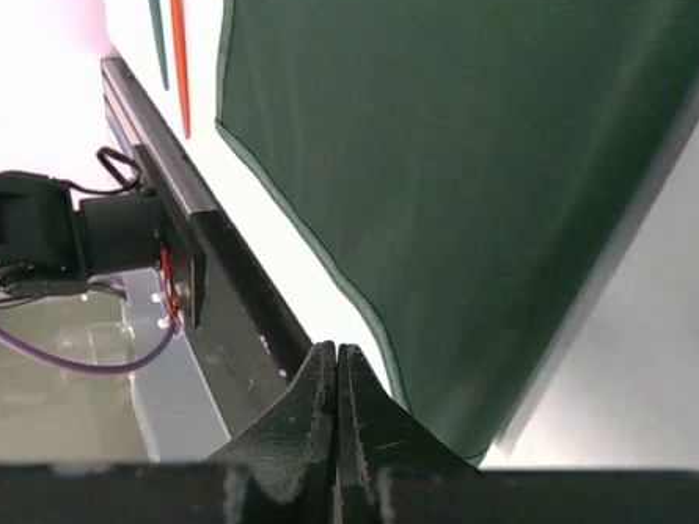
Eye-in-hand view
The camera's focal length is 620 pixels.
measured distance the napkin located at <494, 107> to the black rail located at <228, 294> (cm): 27.0
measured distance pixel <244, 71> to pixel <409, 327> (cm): 16.9
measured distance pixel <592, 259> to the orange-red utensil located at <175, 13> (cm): 34.4
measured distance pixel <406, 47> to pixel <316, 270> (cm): 11.5
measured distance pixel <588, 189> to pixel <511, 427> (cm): 7.3
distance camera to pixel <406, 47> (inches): 7.2
